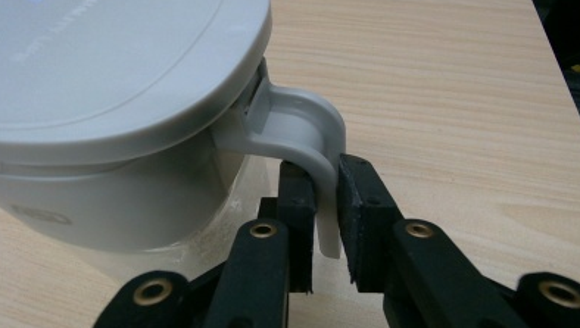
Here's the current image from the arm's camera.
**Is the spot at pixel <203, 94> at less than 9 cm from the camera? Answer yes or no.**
Yes

